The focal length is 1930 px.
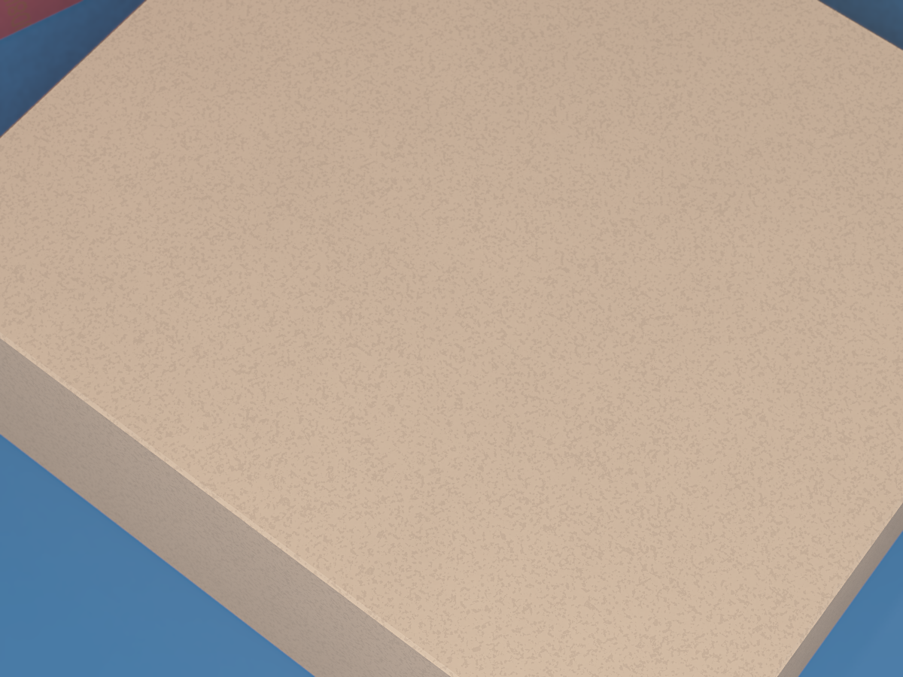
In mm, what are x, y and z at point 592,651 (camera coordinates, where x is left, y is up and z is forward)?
(-27, -60, 371)

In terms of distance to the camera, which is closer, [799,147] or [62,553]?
[799,147]

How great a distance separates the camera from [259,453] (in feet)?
1.277

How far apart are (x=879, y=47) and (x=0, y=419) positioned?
22.2 centimetres

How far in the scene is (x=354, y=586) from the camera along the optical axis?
376mm

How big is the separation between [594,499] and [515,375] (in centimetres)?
3.2

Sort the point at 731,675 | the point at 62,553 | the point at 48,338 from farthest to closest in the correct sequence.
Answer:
the point at 62,553 > the point at 48,338 > the point at 731,675

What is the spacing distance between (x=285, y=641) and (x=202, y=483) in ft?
0.217

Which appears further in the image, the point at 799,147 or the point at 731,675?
the point at 799,147

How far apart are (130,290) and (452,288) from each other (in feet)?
0.222

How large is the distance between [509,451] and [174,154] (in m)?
0.101

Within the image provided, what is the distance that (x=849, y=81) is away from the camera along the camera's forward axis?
0.433 m

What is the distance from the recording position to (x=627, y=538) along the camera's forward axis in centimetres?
38.1

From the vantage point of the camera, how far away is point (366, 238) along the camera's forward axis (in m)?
0.413

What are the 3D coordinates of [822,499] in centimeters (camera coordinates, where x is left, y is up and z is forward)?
(-7.4, -3.2, 38.6)

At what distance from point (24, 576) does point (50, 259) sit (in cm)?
8.8

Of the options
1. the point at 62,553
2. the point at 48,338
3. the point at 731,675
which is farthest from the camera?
the point at 62,553

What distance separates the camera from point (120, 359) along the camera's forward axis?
0.399 metres

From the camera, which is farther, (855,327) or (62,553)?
(62,553)

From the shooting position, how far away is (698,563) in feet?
1.244

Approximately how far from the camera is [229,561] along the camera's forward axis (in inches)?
16.38

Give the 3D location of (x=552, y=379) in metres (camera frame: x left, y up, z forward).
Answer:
(-0.021, -0.008, 0.398)

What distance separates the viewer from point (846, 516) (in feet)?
1.260
